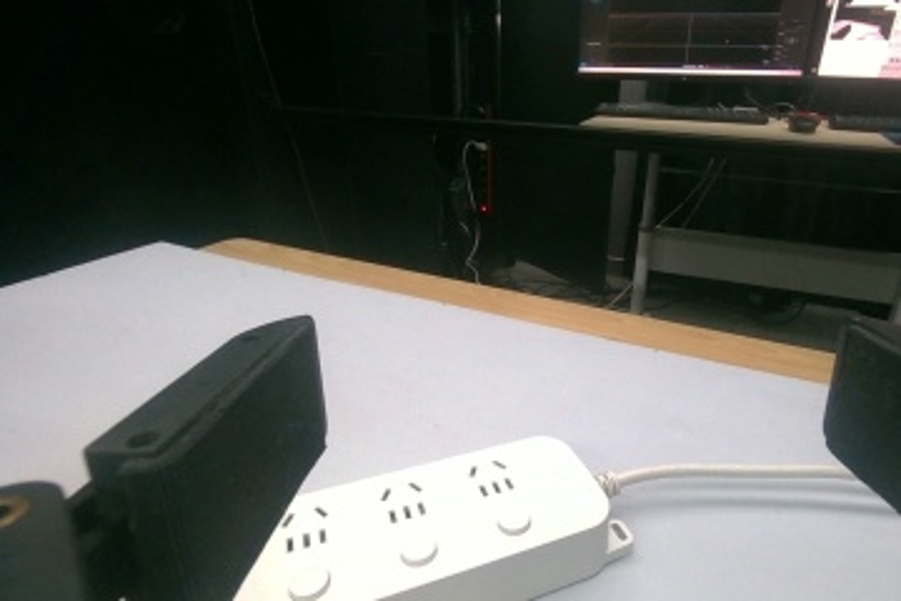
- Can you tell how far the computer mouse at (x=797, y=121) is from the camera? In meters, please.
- The computer mouse at (x=797, y=121) sits 1.309 m from the camera.
